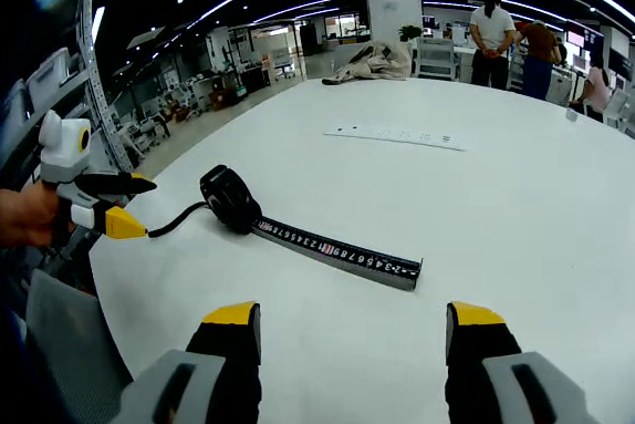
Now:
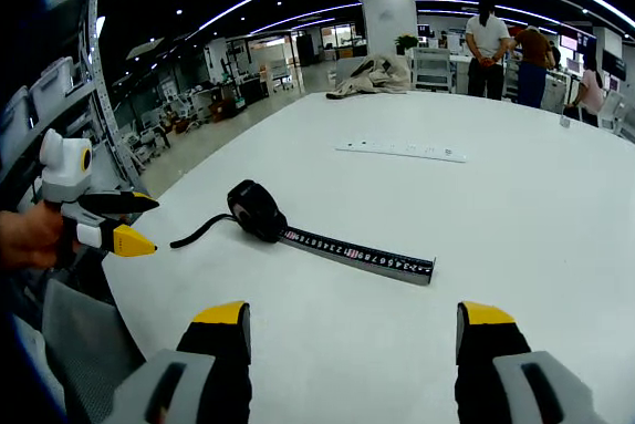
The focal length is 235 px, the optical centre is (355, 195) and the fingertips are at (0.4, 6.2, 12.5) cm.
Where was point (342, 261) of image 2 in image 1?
[316, 258]
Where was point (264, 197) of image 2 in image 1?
[236, 183]
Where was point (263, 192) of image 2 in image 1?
[235, 177]
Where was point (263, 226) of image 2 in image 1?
[236, 215]
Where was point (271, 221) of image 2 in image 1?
[244, 210]
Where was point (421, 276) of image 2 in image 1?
[404, 280]
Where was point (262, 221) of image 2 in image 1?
[234, 210]
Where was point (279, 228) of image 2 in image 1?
[252, 218]
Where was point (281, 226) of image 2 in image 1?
[255, 215]
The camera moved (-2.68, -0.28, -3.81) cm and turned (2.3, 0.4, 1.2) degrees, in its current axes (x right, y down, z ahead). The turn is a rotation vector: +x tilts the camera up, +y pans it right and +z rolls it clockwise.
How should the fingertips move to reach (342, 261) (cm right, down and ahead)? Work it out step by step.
Match in image 1: (316, 258)
Lens distortion: small
Corrected for the turn = (316, 258) rotated by (-2.3, -0.4, -1.2) degrees = (315, 269)
Parallax in x = 315 - 342 = -27 px
Pixels from centre = 315 - 355 = -40 px
Depth = (focal length × move right - pixels from centre × move ahead) / parallax = (235 × (-2.68) - (-40) × (-3.81)) / (-27) = (-629.8 - 152.4) / (-27) = -782.2 / (-27) = 29.0 cm
Right of the camera ≈ -1.6 cm
Down from the camera ≈ 8.4 cm
From the fingertips = (right, down, depth) - fingertips = (-1.6, 8.4, 29.0) - (0.4, 6.2, 12.5) = (-2.0, 2.2, 16.5) cm
Between the fingers? no
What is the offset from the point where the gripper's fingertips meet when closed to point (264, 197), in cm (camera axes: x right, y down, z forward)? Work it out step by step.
Match in image 1: (236, 183)
Lens distortion: too large to triangulate
Depth by eye ≈ 31.4 cm
Right of the camera ≈ -12.7 cm
Down from the camera ≈ 0.2 cm
From the fingertips = (right, down, depth) - fingertips = (-12.7, 0.2, 31.4) - (0.4, 6.2, 12.5) = (-13.1, -6.0, 18.9) cm
Between the fingers? no
